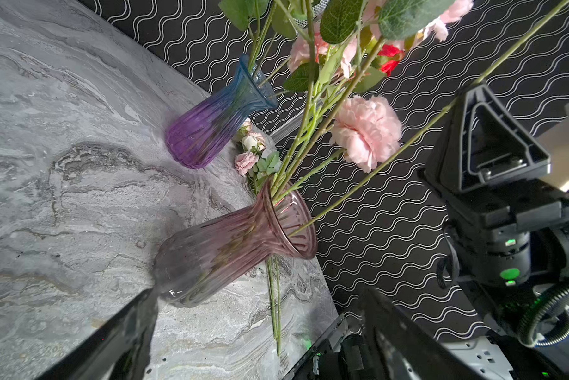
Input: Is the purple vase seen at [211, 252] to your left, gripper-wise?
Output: yes
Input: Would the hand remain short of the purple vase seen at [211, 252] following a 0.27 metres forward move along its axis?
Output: no
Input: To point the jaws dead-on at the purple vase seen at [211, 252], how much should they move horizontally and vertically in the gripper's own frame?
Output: left by 0.060 metres; down by 0.100 metres
